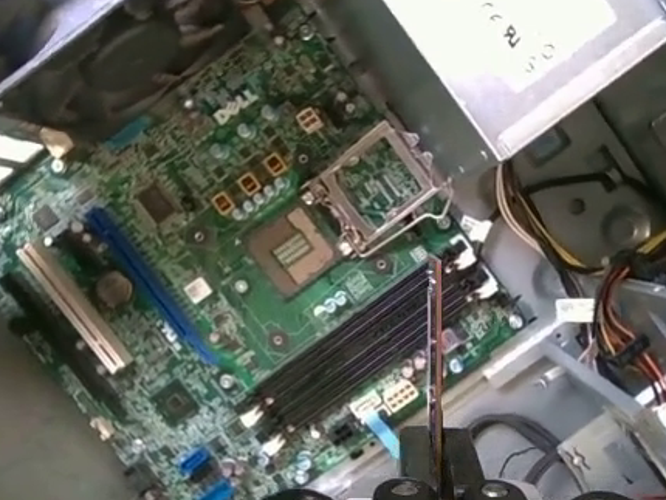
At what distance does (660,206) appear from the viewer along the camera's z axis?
346mm

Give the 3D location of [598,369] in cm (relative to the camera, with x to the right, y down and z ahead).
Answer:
(15.3, 6.9, 33.6)

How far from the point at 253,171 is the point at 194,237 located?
0.051 meters

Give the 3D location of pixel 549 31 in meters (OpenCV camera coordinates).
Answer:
(0.074, -0.074, 0.205)

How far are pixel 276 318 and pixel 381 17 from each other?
187 millimetres

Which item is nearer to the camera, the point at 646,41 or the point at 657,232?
the point at 646,41

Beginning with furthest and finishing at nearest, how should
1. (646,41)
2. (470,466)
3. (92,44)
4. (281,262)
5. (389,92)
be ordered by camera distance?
(281,262), (389,92), (92,44), (646,41), (470,466)

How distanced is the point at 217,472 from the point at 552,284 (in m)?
0.229

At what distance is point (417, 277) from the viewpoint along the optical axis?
0.346m

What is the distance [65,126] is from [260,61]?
0.399 feet

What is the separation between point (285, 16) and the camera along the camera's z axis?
0.351 metres

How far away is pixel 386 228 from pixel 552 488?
190mm

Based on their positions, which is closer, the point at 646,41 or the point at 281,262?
the point at 646,41

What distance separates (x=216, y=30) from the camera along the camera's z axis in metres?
0.282

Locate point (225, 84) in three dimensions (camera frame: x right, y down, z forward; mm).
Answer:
(-60, -93, 356)

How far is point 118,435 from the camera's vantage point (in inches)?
14.48

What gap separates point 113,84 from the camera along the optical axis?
268mm

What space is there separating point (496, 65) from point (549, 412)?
238 mm

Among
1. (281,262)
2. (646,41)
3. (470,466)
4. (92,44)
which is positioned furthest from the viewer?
(281,262)

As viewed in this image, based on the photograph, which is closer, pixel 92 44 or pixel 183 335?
pixel 92 44

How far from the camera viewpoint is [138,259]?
1.188 ft

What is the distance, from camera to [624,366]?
12.65 inches

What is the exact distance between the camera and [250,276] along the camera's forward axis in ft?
1.179
